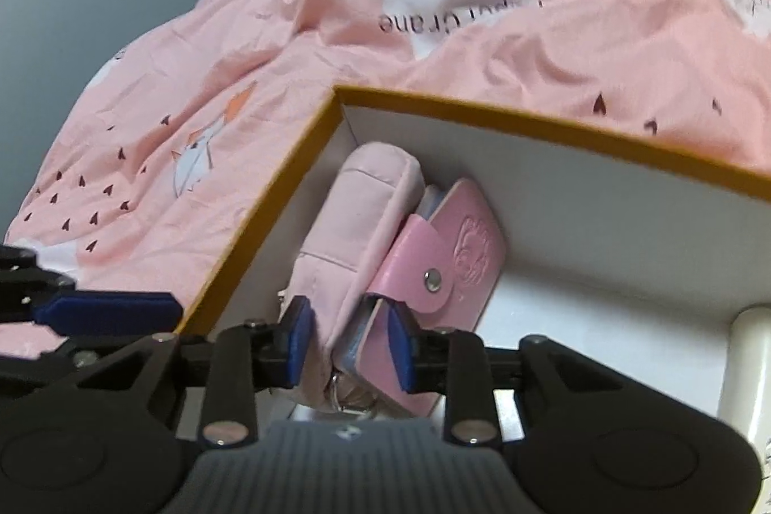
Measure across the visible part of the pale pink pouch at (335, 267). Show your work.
Actual span ≈ 3.1 cm
Endpoints: (299, 251), (369, 283)
Apparent span = √((369 - 299)² + (283 - 251)²) = 77 px
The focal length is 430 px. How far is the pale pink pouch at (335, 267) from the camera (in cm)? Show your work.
Depth = focal length · actual span / apparent span = 430 · 3.1 / 77 = 17.3 cm
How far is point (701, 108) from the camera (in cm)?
20.5
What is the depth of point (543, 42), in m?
0.294
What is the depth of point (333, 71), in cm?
36.6
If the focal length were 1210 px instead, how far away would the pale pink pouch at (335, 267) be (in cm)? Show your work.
Depth = focal length · actual span / apparent span = 1210 · 3.1 / 77 = 48.7 cm
